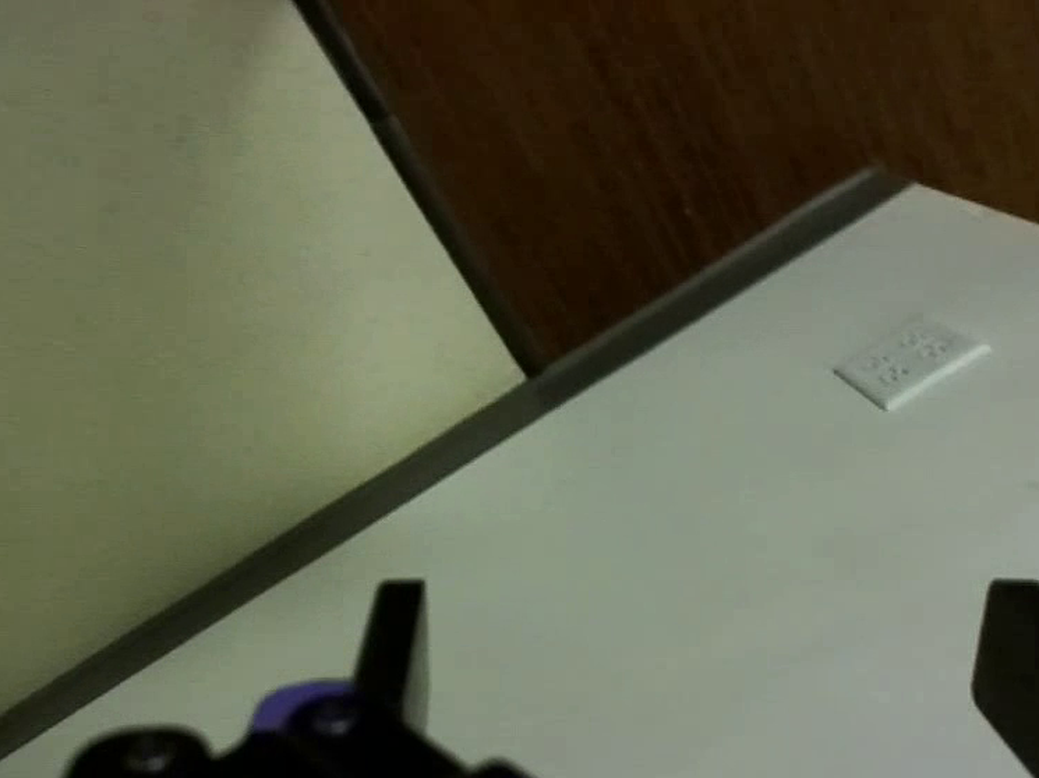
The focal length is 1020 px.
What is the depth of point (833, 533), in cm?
93.9
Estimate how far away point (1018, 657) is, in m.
0.148
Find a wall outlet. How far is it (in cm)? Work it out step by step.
Location: (911, 361)
Edges: (857, 392), (957, 331)
Apparent size = √((957 - 857)² + (392 - 331)²) = 117 px
Physical size ≈ 12.1 cm
Depth = focal length × physical size / apparent size = 1020 × 12.1 / 117 = 105.5 cm
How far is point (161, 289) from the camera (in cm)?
134.9
